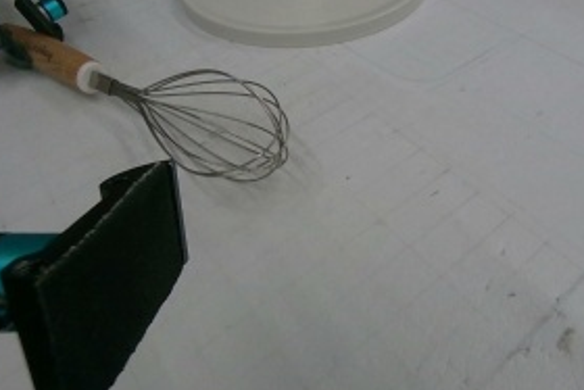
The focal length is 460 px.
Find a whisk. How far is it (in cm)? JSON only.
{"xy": [213, 115], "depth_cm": 27.0}
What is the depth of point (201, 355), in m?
0.17
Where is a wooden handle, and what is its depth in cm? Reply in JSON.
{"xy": [59, 61], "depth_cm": 28.5}
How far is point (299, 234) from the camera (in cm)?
21.0
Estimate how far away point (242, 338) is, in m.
0.18
